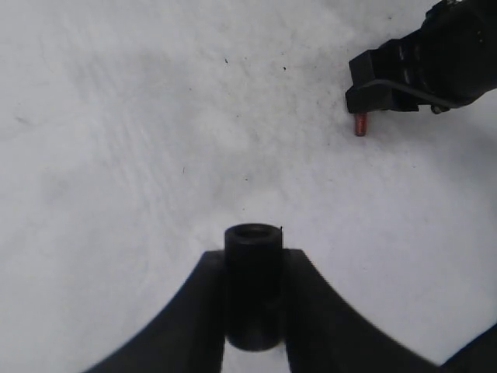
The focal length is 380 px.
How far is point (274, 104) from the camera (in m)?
0.342
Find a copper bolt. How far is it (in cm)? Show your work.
Location: (361, 118)
Edge pixels: (361, 113), (361, 136)
Apparent size = 136 - 113 = 23 px
Actual size ≈ 2.0 cm
Distance = focal length * actual size / apparent size = 380 * 2.0 / 23 = 33.0 cm
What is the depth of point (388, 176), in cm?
35.5
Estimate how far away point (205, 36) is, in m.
0.341
